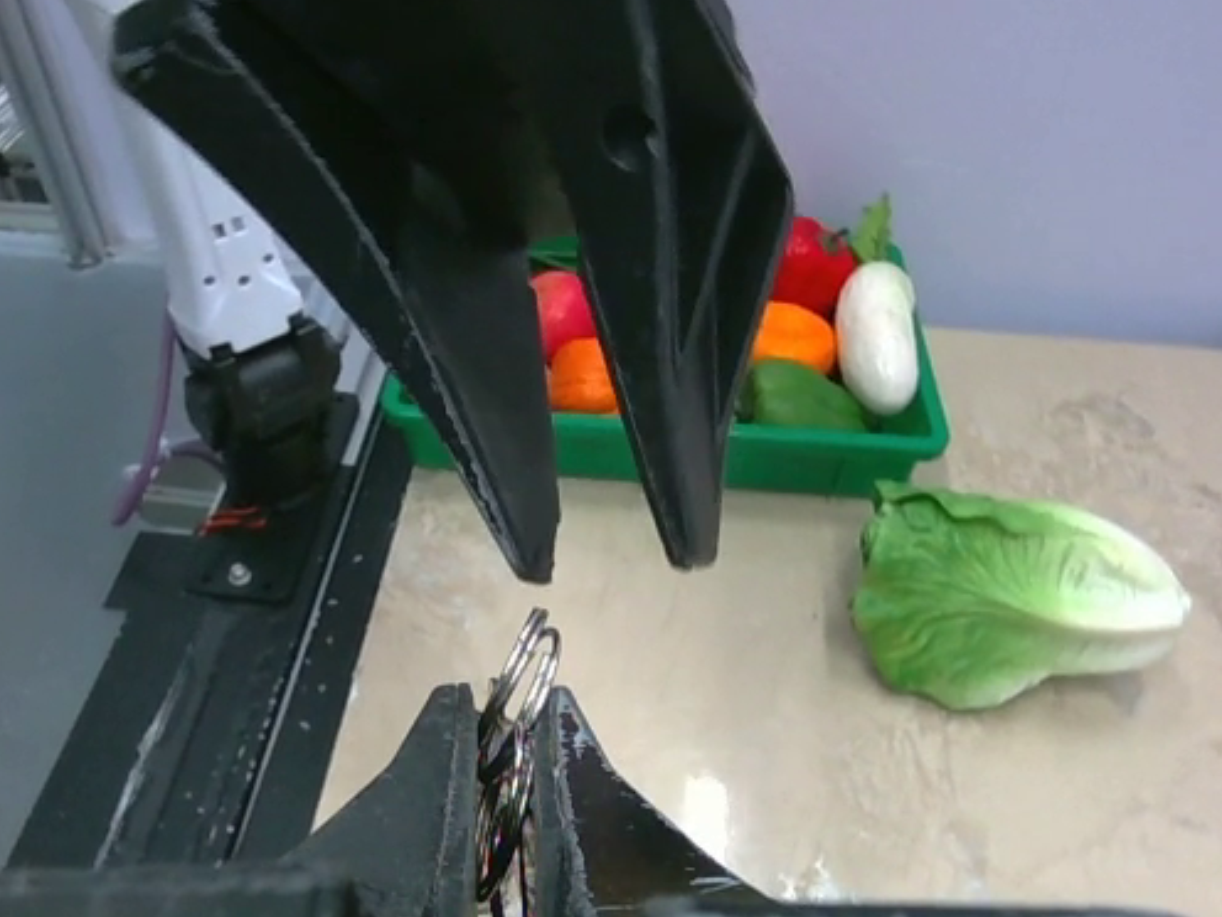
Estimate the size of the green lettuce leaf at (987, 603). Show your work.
Real size ≈ 16.8 cm
Edge pixels: (858, 587), (1178, 627)
Size in the image = √((1178 − 858)² + (627 − 587)²) = 322 px
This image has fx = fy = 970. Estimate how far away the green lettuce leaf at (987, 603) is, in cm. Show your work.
Distance = focal length × real size ÷ size in the image = 970 × 16.8 ÷ 322 = 50.6 cm
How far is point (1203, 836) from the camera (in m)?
0.513
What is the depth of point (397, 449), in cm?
70.5
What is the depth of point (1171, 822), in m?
0.518
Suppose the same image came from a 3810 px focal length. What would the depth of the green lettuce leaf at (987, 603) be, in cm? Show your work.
Distance = focal length × real size ÷ size in the image = 3810 × 16.8 ÷ 322 = 198.8 cm
